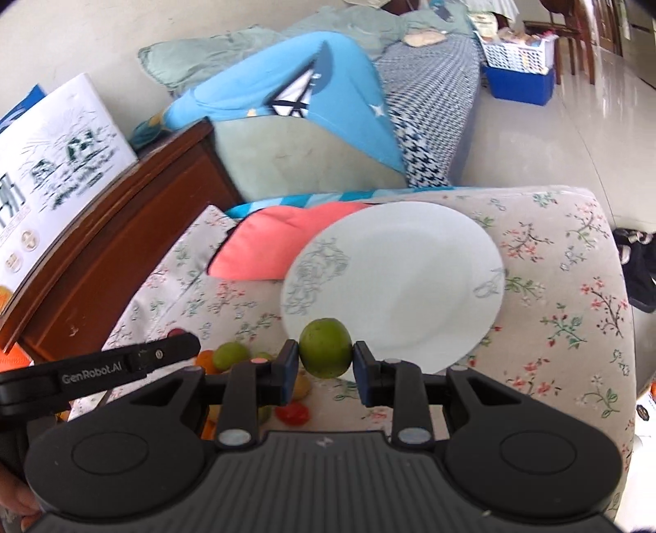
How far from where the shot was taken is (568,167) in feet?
2.454

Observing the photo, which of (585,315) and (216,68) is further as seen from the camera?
(216,68)

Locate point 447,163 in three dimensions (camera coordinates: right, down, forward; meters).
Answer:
(0.299, -0.271, 0.657)

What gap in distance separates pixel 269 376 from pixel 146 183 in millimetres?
418

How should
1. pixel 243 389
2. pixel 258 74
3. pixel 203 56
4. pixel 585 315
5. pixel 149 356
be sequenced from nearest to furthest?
pixel 243 389 < pixel 149 356 < pixel 585 315 < pixel 258 74 < pixel 203 56

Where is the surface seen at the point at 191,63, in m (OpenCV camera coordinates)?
(-0.349, -0.560, 0.607)

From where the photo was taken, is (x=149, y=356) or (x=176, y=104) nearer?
(x=149, y=356)

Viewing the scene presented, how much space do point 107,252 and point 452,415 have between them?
456mm

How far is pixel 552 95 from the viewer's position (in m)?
1.147

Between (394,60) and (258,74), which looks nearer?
(258,74)

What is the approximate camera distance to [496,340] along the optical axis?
0.205 m

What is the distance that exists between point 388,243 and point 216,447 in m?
0.280

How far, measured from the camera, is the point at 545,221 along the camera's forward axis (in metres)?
0.260

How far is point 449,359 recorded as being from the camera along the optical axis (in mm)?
198

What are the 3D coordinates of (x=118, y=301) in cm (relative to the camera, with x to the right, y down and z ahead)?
(-30.4, 3.7, 38.0)

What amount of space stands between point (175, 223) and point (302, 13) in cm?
137.6

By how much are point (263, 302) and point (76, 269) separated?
0.276 metres

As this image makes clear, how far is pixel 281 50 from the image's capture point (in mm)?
325

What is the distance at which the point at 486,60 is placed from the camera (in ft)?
3.860

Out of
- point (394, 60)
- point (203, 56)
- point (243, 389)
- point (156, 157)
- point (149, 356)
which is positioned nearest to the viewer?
point (243, 389)

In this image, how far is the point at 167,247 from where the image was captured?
44.8 cm

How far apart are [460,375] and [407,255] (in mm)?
220

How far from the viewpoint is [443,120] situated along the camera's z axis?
63.0cm
